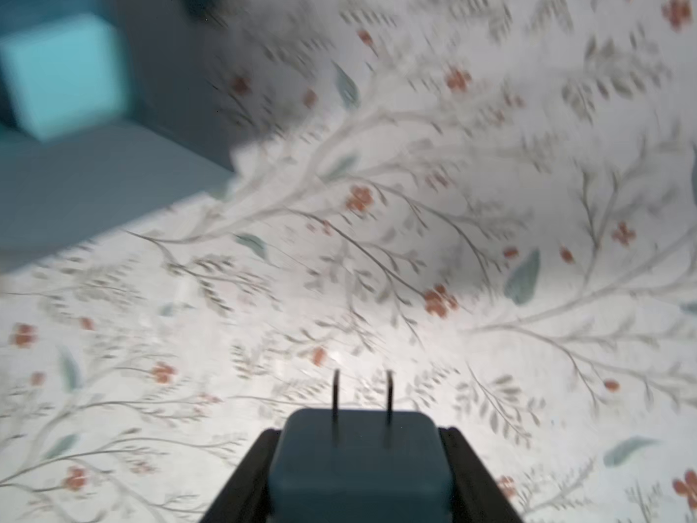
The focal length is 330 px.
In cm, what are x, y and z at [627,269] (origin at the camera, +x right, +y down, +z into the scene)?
(16.0, 0.4, 18.0)

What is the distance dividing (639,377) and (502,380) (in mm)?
75

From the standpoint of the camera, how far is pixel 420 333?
0.646ft

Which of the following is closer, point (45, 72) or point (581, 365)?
point (45, 72)

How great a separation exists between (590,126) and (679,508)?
204 millimetres

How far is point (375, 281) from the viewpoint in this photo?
20.2cm

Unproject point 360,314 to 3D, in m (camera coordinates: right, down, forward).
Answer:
(0.008, 0.030, 0.203)

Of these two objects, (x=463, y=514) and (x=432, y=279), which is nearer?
(x=463, y=514)

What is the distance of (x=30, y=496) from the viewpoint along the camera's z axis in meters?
0.232

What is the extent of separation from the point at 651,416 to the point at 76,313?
1.175 ft

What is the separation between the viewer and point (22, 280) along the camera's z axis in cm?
24.0

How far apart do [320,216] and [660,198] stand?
0.199 m

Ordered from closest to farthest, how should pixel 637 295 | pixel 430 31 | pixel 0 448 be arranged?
pixel 637 295 → pixel 430 31 → pixel 0 448

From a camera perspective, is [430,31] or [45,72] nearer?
[45,72]

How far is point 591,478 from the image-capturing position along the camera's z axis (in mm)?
179

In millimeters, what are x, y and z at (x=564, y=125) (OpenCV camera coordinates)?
(128, -75, 188)

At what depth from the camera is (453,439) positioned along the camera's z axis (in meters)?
0.086

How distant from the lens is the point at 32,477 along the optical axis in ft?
0.763

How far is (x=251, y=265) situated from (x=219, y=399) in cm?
8.1

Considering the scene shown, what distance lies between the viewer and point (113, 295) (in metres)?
0.229

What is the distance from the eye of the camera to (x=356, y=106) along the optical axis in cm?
20.8

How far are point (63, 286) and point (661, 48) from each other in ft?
1.312

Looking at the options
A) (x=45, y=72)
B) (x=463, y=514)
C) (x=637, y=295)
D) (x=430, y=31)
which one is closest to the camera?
(x=463, y=514)
